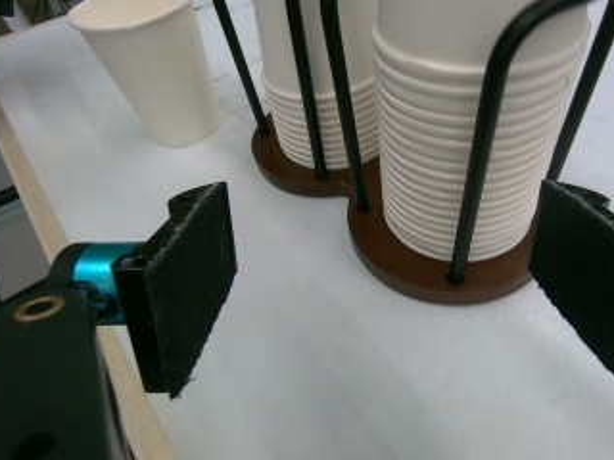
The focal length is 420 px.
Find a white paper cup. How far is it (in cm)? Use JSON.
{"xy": [141, 33], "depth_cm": 23.5}
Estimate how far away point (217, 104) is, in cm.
31.4
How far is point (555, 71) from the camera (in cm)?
13.3
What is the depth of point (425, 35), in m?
0.127
